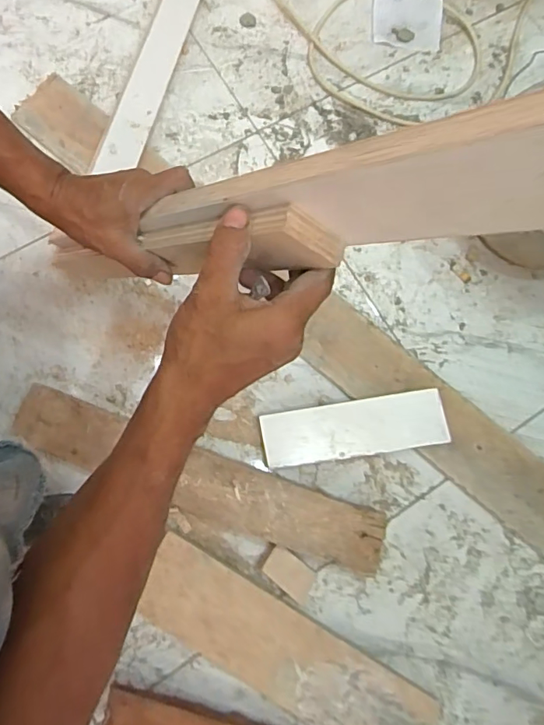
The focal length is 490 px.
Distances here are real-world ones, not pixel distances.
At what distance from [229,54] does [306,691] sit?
2.556 ft

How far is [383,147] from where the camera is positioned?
8.56 inches

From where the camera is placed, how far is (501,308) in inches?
27.51

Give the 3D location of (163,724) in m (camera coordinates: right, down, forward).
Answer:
(-0.113, 0.331, 0.563)

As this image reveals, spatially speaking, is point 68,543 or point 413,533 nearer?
point 68,543

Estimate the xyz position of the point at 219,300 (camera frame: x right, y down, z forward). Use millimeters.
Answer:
(-31, -39, 284)

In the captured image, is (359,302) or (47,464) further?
(359,302)

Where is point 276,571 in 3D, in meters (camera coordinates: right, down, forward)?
(-0.003, 0.205, 0.599)

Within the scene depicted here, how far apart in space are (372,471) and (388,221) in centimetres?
42.5

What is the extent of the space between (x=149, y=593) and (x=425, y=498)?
32.8 cm

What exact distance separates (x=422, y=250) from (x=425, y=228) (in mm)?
439

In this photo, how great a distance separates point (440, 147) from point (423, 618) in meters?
0.573

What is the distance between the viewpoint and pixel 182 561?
58.2 centimetres

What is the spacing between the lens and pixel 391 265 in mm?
674

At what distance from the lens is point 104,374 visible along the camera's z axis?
0.597 m

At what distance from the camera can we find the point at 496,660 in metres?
0.658

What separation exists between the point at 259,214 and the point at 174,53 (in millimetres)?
507

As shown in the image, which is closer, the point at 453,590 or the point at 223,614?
the point at 223,614

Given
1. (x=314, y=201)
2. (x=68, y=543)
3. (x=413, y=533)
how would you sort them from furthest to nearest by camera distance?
(x=413, y=533), (x=68, y=543), (x=314, y=201)

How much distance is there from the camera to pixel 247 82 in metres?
0.656

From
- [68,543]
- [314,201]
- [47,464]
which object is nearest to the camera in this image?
[314,201]

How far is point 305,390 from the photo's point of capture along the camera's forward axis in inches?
25.37

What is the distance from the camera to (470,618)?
65.7cm
